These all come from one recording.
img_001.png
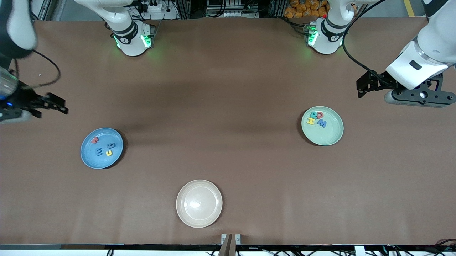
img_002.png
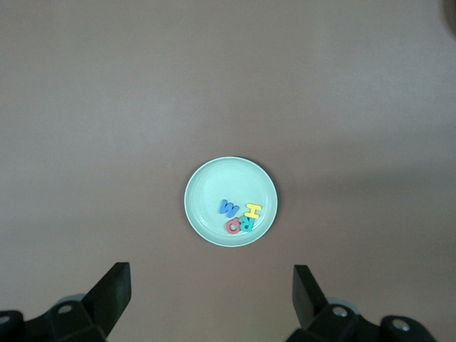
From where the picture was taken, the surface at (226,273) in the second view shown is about 0.65 meters away.
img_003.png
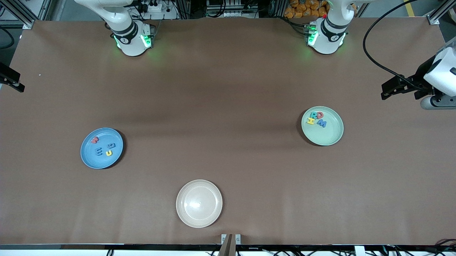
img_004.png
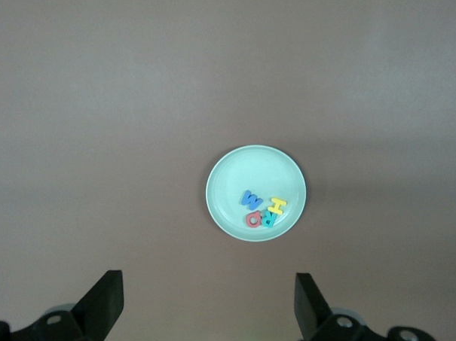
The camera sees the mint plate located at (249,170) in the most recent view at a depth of 0.60 meters.
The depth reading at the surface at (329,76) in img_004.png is 0.56 meters.
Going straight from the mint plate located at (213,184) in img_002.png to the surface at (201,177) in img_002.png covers 0.03 meters.
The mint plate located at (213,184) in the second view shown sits 0.61 meters from the camera.
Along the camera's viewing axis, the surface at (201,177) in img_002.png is 0.60 meters out.
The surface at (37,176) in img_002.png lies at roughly 0.62 meters from the camera.
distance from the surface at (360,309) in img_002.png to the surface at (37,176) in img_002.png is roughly 0.81 meters
